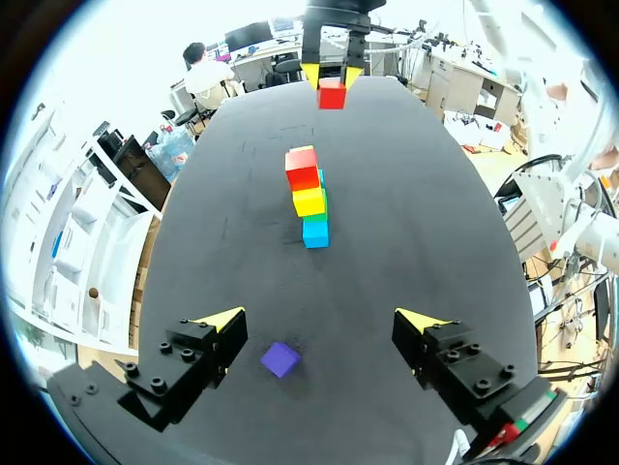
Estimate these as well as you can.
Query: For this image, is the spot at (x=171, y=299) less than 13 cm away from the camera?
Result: no
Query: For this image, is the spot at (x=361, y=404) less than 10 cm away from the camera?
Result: no
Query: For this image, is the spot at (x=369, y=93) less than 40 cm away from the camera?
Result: no
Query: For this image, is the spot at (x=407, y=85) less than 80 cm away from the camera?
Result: no
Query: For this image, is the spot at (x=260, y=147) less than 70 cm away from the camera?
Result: yes
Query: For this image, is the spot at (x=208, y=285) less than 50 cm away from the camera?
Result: yes
